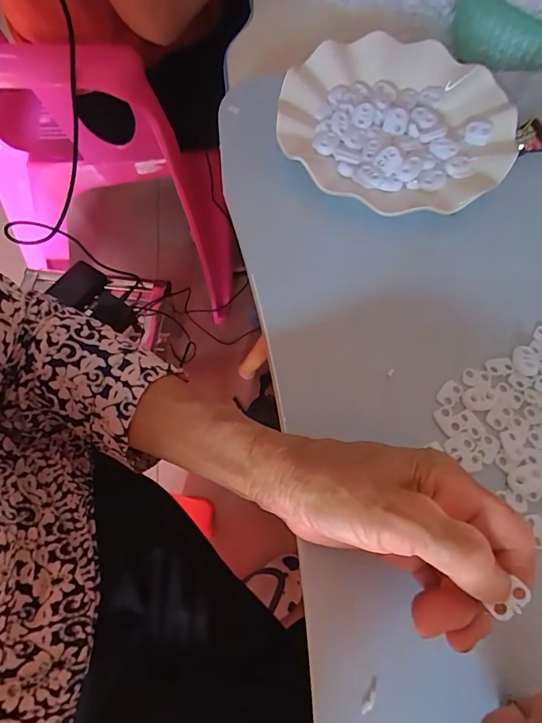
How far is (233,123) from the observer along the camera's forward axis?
37.9 centimetres

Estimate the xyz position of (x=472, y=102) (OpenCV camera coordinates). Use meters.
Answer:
(0.163, -0.210, 0.361)

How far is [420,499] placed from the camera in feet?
0.63

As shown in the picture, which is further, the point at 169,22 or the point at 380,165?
the point at 169,22

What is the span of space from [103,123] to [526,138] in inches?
23.85

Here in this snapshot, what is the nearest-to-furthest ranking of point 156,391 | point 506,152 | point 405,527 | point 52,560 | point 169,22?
1. point 405,527
2. point 156,391
3. point 52,560
4. point 506,152
5. point 169,22

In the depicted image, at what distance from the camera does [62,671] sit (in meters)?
0.28

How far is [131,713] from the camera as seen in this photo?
0.32 metres

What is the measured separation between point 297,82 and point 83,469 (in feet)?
1.19

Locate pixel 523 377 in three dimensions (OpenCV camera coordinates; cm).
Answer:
(16.3, 1.0, 28.8)

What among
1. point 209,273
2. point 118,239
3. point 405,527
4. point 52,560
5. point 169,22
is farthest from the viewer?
point 118,239

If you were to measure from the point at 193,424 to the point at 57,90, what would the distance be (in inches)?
23.03

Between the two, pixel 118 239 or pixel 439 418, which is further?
pixel 118 239

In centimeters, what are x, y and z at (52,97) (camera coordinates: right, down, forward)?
(-30.2, -36.5, 61.7)

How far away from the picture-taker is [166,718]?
0.33 m

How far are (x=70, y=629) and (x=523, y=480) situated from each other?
1.000 feet

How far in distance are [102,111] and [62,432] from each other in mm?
551

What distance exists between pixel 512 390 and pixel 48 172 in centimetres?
85.1

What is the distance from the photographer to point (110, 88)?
1.930 ft

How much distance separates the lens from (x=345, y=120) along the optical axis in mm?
351

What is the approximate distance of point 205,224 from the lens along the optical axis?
0.95 m

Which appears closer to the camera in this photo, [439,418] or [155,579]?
[439,418]

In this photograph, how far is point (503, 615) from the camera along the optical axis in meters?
0.18
